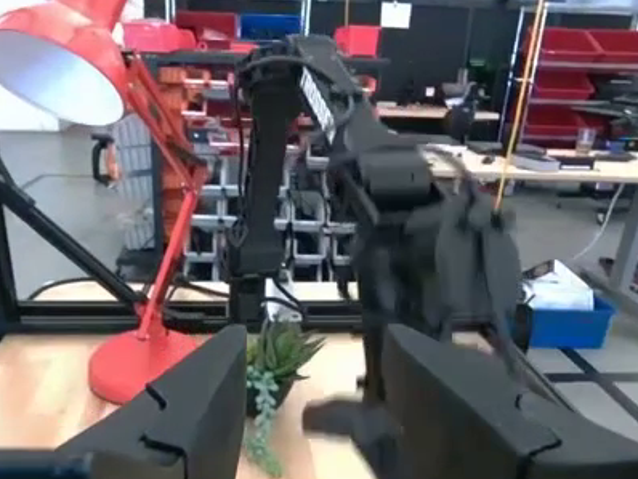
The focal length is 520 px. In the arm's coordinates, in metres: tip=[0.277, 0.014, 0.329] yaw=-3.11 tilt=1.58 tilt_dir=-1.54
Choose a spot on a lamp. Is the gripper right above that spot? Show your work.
Lamp: pixel (52, 55)
Spot straight below the gripper: below the image
Offset right in the image ≈ -0.179 m
Offset up in the image ≈ 0.348 m
Image right, in the arm's axes = (cos(yaw), sin(yaw)) = (cos(-3.11), sin(-3.11)) = (-1.000, -0.032)
Image up, in the arm's axes = (-sin(yaw), cos(yaw)) = (0.032, -1.000)
Move = offset right × image right + offset up × image up = -0.179 × (-1.000, -0.032) + 0.348 × (0.032, -1.000) = (0.190, -0.342) m
Goal = tip + move = (0.277, 0.014) + (0.190, -0.342) = (0.467, -0.328) m
Distance to move = √(0.190² + (-0.342)²) = 0.391 m
Lined up (within 0.02 m)? 0.391 ≥ 0.02, so no
